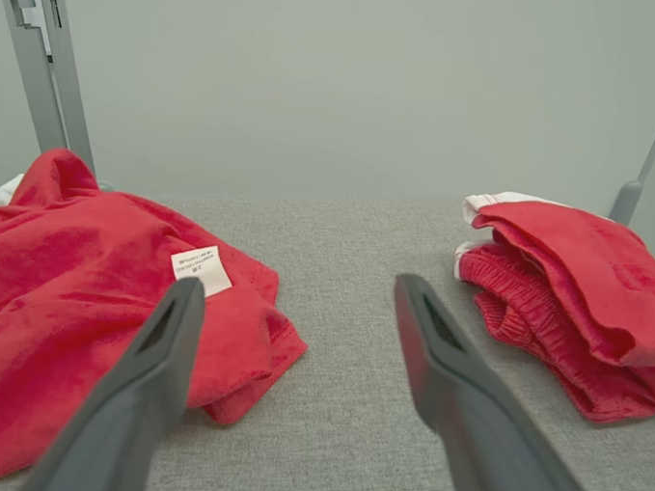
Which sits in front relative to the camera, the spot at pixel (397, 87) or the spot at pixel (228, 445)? the spot at pixel (228, 445)
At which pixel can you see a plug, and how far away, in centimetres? no plug in view
